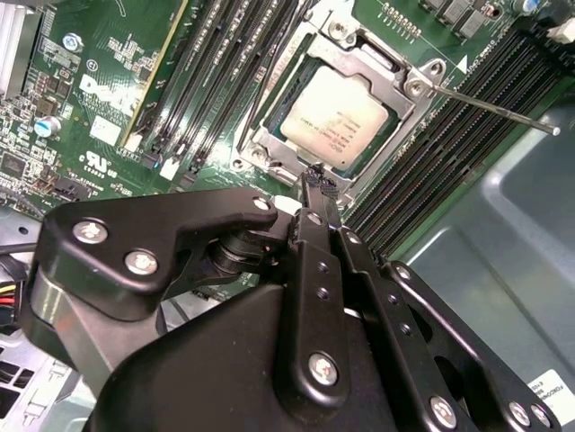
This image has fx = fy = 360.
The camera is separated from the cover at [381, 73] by 0.163 m.
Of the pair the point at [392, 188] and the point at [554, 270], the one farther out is the point at [392, 188].
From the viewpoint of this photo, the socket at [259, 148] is 0.183 m away.
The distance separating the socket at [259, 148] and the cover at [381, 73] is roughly 0.069 m.
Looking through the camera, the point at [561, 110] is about 0.180 m away.
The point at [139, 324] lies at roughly 0.068 m from the camera.
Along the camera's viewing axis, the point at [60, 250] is 0.064 m out.
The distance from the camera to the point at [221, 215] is 0.098 m.
